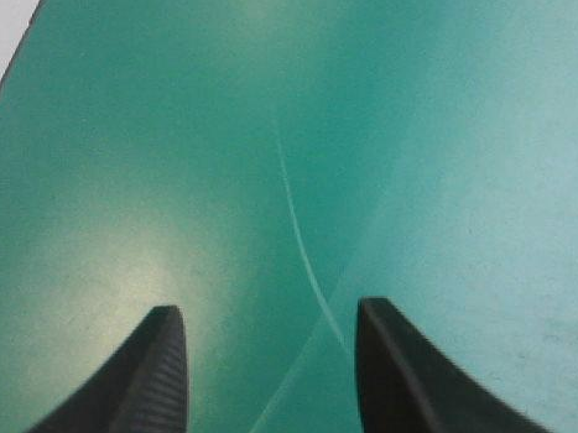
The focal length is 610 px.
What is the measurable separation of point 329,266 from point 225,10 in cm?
13.1

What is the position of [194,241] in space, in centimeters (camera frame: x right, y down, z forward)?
(-4.2, 1.1, 27.0)

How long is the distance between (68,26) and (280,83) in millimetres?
112

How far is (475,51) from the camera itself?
27.0 centimetres

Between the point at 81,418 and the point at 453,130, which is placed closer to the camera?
the point at 81,418

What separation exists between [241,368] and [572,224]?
0.146 m

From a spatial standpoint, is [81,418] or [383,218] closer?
[81,418]

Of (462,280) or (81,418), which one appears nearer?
(81,418)

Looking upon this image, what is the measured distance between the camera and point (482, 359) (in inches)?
9.78

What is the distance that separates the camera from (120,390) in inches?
3.38

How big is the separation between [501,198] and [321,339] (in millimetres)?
95

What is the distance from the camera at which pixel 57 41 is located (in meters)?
0.296

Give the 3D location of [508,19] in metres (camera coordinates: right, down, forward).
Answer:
(0.096, -0.087, 0.270)

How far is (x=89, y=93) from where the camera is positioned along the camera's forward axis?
28.9 cm

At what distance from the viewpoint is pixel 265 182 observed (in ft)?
0.888

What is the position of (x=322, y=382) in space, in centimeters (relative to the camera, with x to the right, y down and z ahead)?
(1.3, 6.8, 25.5)

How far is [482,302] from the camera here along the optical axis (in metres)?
0.251

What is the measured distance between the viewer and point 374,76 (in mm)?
273

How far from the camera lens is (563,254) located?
251 mm

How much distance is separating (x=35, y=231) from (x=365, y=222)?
0.151 meters

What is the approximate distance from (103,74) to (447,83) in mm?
160
